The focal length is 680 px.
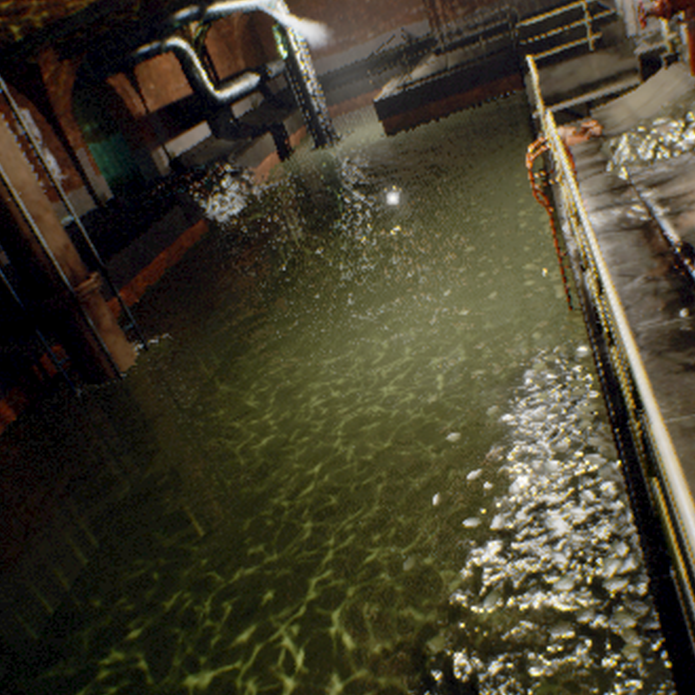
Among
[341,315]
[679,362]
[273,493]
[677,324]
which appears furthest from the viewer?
[341,315]

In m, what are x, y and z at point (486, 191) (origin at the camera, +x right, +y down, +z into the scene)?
(5.06, -5.60, 24.84)

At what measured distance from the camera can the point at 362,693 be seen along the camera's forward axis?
374 inches

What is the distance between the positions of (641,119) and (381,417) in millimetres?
8467

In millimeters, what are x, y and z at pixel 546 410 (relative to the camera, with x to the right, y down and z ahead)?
(3818, 1250, 12959)

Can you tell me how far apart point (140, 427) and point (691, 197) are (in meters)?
9.80

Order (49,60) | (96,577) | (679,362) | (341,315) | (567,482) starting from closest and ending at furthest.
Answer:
(679,362)
(567,482)
(96,577)
(49,60)
(341,315)

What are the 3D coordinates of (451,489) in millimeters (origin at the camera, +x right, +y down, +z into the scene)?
(1947, 2692, 12601)

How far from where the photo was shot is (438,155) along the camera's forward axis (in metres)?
24.5

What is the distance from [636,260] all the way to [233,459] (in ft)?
37.7

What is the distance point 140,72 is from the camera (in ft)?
73.8

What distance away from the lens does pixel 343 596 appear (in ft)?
36.3

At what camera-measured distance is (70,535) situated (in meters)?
12.6

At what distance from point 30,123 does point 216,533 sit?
11719mm

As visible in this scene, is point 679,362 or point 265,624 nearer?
point 679,362

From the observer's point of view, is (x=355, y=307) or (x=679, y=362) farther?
(x=355, y=307)

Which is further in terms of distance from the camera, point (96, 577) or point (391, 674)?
point (96, 577)

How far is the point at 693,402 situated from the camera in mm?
4323

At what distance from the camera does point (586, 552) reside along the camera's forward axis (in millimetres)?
9501

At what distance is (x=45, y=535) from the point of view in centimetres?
1207

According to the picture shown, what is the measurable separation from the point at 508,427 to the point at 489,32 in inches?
664

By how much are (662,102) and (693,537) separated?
969cm

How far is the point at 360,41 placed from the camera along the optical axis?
3463 centimetres
